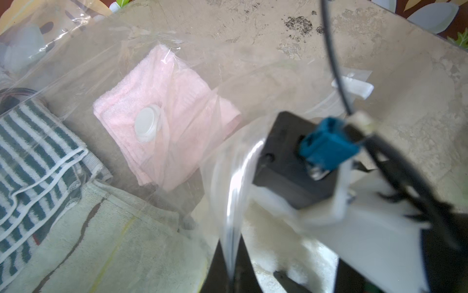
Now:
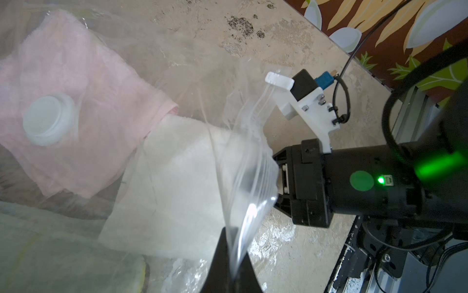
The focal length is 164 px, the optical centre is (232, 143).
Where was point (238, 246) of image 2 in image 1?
moved
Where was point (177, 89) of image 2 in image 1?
[239, 94]
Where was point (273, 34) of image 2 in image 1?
[335, 28]
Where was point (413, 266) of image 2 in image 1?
out of view
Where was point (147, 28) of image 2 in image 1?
[212, 42]
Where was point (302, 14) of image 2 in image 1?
[369, 0]
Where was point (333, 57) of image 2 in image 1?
[414, 43]
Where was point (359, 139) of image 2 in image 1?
[460, 140]
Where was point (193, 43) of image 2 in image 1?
[252, 49]
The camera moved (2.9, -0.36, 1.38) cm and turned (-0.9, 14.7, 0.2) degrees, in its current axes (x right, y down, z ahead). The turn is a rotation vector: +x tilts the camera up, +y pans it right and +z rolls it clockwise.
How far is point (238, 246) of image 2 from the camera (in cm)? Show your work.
Same point in image 1: it moved, so can't triangulate
Estimated depth ~ 7.7 cm
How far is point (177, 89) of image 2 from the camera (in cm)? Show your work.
Same point in image 1: (239, 94)
Lens distortion: small
Without the rotation = (239, 94) rotated by (0.9, -14.7, -0.2) degrees = (196, 90)
Shift in x = 196 - 177 = 19 px
Pixels from centre = 196 - 232 = -36 px
Depth = (focal length * move right - pixels from centre * move ahead) / shift = (164 * 2.9 - (-36) * 1.38) / 19 = (475.6 - (-49.68)) / 19 = 525.28 / 19 = 27.6 cm
